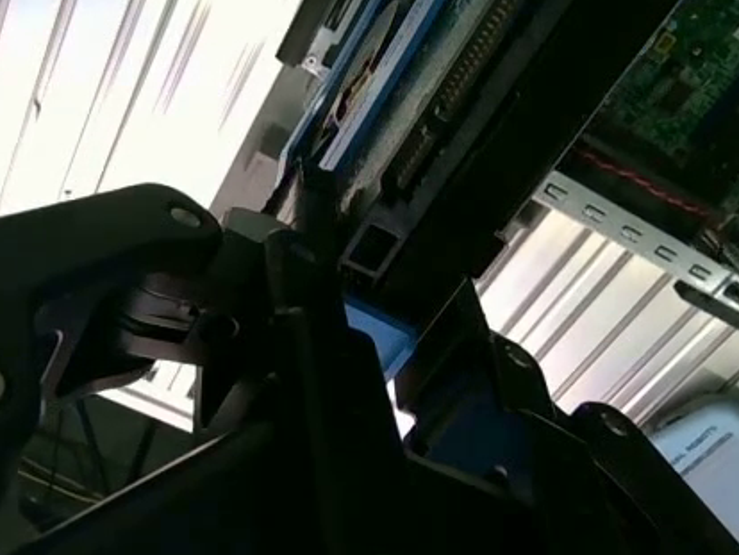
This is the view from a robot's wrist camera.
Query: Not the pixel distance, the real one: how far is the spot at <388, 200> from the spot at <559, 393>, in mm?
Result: Approximately 543 mm.
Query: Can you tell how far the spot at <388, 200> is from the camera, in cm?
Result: Approximately 12.1 cm.
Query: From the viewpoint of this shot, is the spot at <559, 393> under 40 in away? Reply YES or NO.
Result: YES.
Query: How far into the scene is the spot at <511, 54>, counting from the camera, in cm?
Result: Approximately 10.8 cm.
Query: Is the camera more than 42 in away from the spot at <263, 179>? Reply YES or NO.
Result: NO.
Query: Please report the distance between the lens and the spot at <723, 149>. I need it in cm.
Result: Approximately 45.3 cm.
